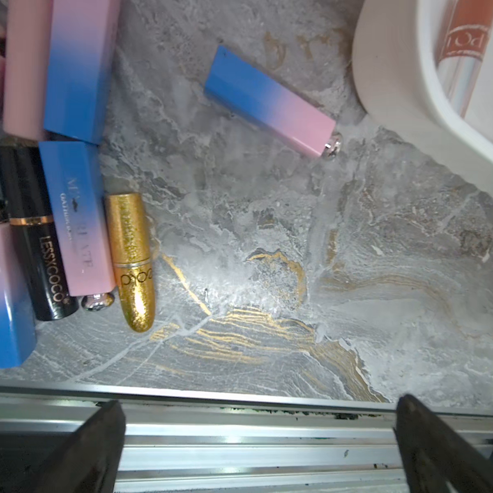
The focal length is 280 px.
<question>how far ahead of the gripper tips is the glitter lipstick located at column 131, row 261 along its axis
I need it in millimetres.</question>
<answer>63 millimeters</answer>
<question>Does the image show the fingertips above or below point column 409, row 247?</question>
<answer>Below</answer>
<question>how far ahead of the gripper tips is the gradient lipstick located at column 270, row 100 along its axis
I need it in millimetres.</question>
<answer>93 millimeters</answer>
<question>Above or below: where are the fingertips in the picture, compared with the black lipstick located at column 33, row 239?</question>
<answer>Below</answer>
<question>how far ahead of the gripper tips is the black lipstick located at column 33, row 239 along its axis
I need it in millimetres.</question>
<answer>55 millimeters</answer>
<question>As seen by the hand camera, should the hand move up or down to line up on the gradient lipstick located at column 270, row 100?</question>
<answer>Up</answer>
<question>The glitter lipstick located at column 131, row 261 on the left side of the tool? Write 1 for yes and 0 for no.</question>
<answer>1</answer>
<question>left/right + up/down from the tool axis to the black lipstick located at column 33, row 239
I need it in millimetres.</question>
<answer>Left: 106 millimeters, up: 35 millimeters</answer>
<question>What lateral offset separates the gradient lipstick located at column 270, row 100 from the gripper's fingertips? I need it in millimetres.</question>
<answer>Right: 5 millimeters</answer>
